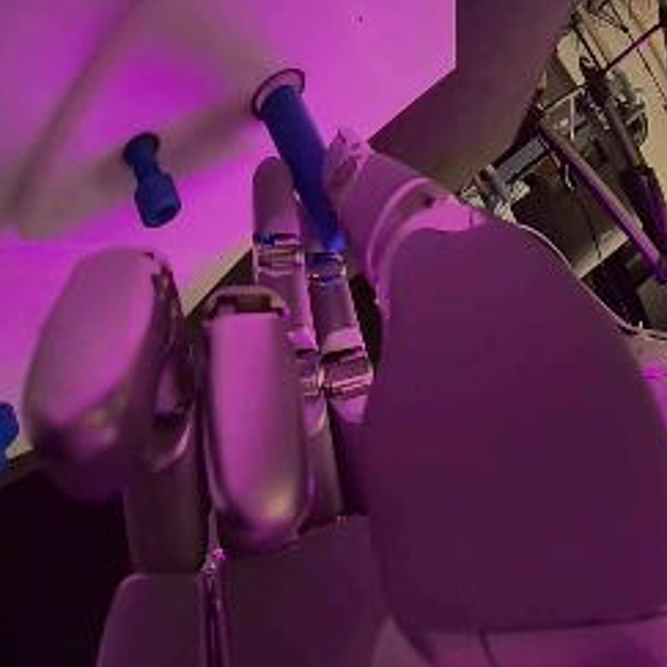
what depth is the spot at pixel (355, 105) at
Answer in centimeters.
about 17.3 cm
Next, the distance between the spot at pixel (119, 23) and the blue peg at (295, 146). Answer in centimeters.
about 6.6 cm
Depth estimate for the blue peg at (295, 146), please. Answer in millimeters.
about 122 mm
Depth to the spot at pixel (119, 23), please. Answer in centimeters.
about 7.0 cm
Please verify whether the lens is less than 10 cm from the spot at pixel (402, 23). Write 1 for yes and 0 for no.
0
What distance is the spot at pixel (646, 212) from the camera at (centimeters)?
about 47.6 cm
